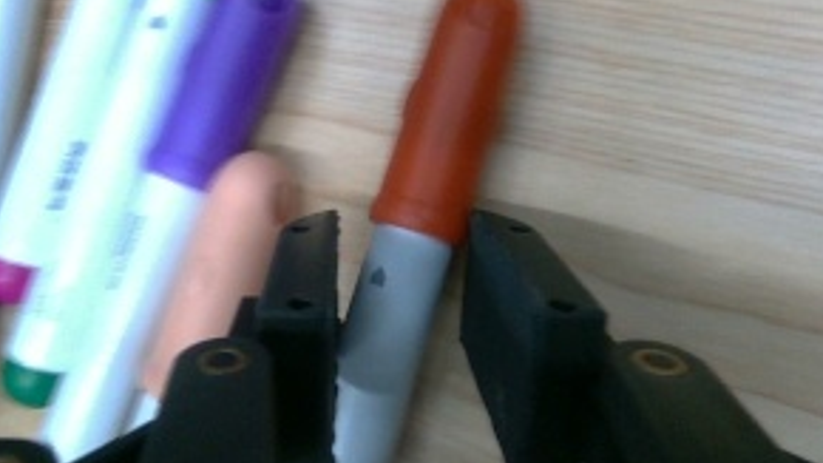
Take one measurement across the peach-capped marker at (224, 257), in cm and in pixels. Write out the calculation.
True size ~ 4.9 cm
Opposite edges: (155, 396), (276, 155)
Apparent size = sqrt((276 - 155)**2 + (396 - 155)**2) = 270 px
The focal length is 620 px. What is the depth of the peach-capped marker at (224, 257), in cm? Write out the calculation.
Depth = focal length * true size / apparent size = 620 * 4.9 / 270 = 11.3 cm
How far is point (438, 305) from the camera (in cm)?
11.4
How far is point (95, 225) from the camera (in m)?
0.121
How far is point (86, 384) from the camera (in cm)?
11.6
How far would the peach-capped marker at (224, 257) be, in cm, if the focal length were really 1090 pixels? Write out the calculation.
Depth = focal length * true size / apparent size = 1090 * 4.9 / 270 = 19.8 cm
